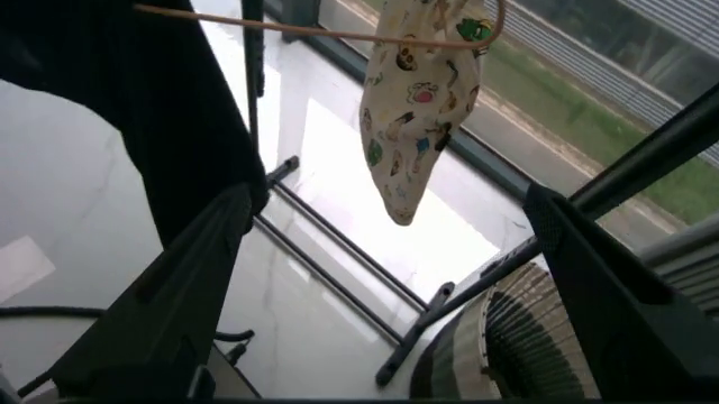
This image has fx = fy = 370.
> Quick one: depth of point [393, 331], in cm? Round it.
Roughly 113 cm from the viewpoint.
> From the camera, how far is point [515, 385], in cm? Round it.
101 cm from the camera.
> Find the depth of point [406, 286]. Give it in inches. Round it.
Around 48 in.
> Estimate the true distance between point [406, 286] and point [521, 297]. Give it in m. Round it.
About 0.39 m.
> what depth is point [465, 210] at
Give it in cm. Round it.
The camera is 145 cm from point [465, 210].
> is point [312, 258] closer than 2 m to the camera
Yes.
